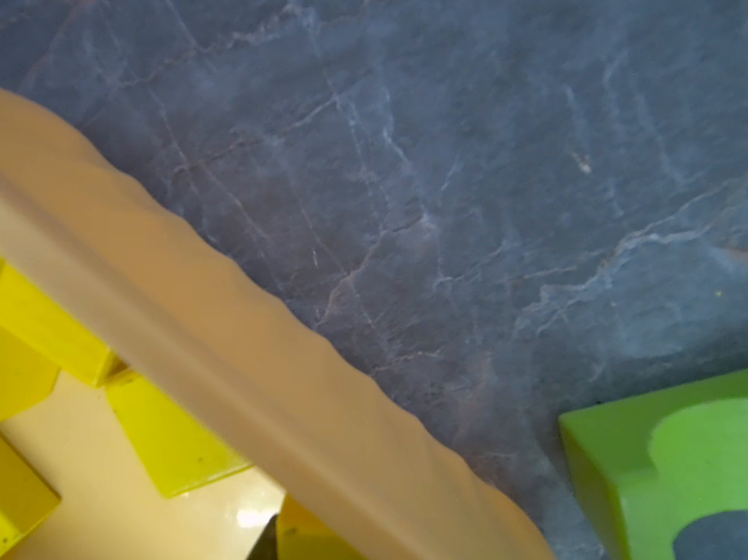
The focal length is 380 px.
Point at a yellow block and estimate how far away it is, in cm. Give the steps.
Pixel: (187, 458)
Endpoints: (108, 400), (210, 481)
Size in the image = √((210 − 108)² + (481 − 400)²) = 130 px
Physical size ≈ 2.8 cm
Distance = focal length × physical size / size in the image = 380 × 2.8 / 130 = 8.2 cm
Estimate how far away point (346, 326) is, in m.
0.11
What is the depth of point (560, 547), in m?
0.11
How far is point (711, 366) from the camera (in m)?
0.10
